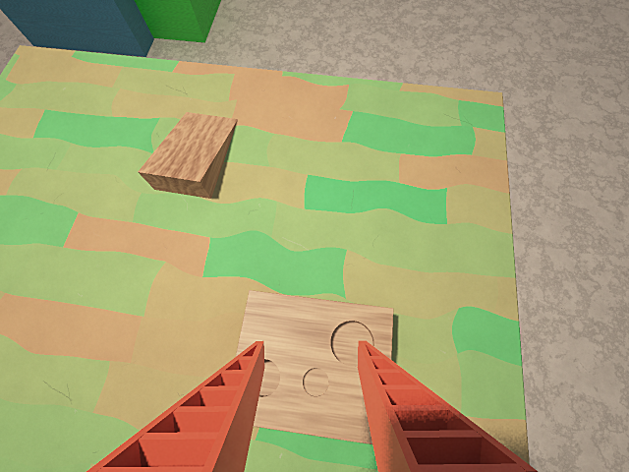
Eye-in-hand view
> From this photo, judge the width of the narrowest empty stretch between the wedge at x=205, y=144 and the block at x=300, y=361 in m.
around 0.133 m
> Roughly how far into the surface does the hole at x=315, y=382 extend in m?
around 0.004 m
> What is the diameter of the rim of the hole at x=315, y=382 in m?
around 0.024 m
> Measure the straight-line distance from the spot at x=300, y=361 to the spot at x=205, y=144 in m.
around 0.279 m
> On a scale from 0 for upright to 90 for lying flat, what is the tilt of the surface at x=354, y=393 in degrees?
around 90°
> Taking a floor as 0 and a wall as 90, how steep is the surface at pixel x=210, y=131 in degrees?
around 18°
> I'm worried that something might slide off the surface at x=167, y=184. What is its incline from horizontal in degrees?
around 90°
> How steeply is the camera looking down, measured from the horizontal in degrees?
around 69°
